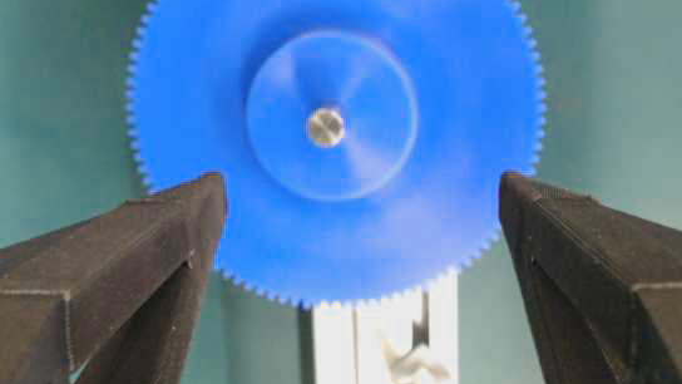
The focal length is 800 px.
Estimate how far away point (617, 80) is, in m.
0.335
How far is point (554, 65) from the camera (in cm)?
33.4
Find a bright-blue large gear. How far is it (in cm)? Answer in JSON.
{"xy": [339, 4], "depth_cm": 28.2}
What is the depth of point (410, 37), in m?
0.285
